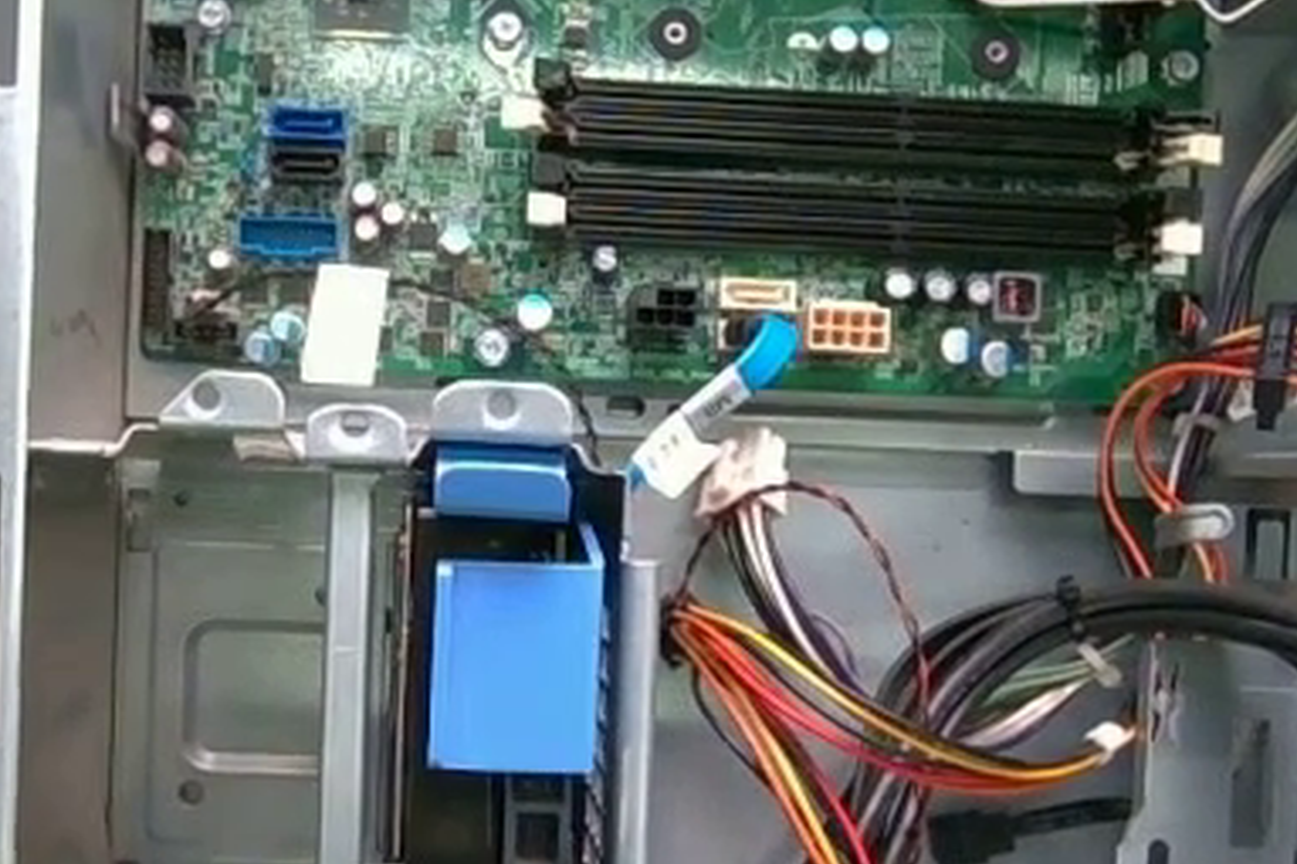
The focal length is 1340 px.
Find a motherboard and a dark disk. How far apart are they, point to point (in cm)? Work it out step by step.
Motherboard: pixel (563, 5), depth ≈ 30.3 cm
Dark disk: pixel (675, 32), depth ≈ 30.3 cm
Gap across the image ≈ 2.6 cm
Depth gap = 30.3 - 30.3 = 0.0 cm
Straight-line distance = sqrt(gap across the image^2 + depth gap^2) = sqrt(2.6^2 + 0.0^2) = 2.6 cm
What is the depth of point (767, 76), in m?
0.304
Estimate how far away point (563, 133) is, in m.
0.297
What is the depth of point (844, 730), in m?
0.245
